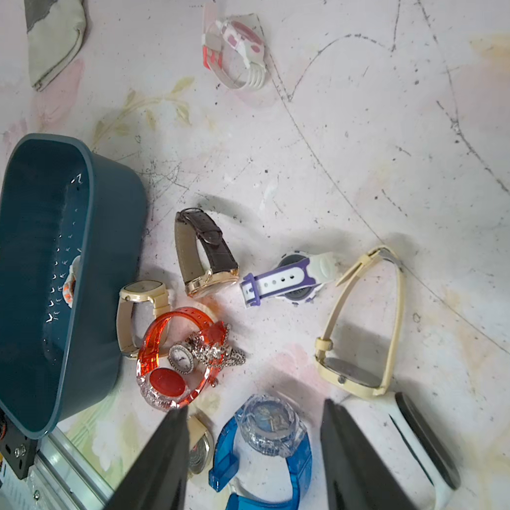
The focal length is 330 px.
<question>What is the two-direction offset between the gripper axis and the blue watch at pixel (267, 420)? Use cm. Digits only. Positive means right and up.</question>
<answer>[0.9, -10.0]</answer>
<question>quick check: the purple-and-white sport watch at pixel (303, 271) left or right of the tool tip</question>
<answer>right</answer>
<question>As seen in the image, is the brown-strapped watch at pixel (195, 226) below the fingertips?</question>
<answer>no</answer>
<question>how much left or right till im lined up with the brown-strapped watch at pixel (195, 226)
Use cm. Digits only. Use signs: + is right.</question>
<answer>-4.3</answer>
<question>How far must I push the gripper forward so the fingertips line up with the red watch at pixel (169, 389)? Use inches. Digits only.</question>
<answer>4.5</answer>
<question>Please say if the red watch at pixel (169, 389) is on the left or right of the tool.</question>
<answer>left</answer>
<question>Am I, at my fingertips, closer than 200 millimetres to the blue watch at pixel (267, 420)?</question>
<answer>yes</answer>
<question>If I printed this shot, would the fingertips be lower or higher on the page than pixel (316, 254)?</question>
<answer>lower</answer>
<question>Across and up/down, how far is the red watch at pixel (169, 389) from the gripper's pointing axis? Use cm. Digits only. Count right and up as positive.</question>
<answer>[-6.4, -12.2]</answer>
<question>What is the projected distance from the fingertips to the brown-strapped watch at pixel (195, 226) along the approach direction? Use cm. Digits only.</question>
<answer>15.7</answer>
